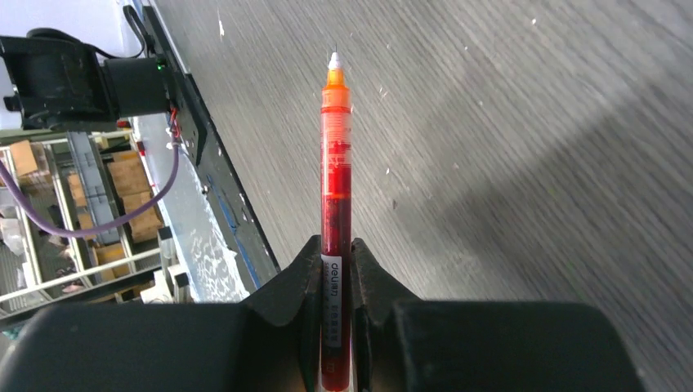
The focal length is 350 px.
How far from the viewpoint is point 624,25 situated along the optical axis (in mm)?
78

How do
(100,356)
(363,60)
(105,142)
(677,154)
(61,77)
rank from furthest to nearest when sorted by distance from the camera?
(105,142) > (61,77) > (363,60) > (677,154) > (100,356)

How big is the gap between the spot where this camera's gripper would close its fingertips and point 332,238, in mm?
41

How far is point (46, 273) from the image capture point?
10.461 ft

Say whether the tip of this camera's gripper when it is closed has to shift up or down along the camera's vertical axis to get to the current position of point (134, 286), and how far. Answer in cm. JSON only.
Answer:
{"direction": "down", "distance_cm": 88.6}

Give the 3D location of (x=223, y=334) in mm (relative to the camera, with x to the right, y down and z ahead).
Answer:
(-12, 14, 36)

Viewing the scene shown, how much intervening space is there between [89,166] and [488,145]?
427.7cm

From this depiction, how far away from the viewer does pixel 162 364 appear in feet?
0.10

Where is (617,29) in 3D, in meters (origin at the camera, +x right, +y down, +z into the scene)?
(0.062, -0.039, 0.079)

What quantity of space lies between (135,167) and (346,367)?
4.34 meters

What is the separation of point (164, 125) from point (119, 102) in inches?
6.80

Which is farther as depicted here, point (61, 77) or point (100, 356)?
point (61, 77)

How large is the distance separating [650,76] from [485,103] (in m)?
0.04

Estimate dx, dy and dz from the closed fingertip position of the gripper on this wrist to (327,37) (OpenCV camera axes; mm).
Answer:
(-4, -95, 16)

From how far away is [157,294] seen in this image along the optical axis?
968 mm

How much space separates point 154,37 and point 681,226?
492 millimetres

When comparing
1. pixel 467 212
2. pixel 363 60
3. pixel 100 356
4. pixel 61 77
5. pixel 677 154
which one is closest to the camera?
pixel 100 356

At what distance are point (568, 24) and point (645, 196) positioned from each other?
4.6 centimetres

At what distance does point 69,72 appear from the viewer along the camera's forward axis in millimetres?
327

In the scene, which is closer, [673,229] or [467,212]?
[673,229]

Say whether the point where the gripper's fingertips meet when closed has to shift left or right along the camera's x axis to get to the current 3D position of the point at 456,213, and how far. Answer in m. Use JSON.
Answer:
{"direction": "right", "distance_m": 0.045}

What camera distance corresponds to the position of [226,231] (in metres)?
0.39

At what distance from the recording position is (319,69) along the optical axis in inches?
6.98

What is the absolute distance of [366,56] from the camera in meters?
0.15

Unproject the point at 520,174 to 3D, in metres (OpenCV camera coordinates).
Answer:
(0.054, -0.008, 0.107)

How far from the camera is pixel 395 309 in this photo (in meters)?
0.04

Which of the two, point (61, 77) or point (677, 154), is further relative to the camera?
point (61, 77)
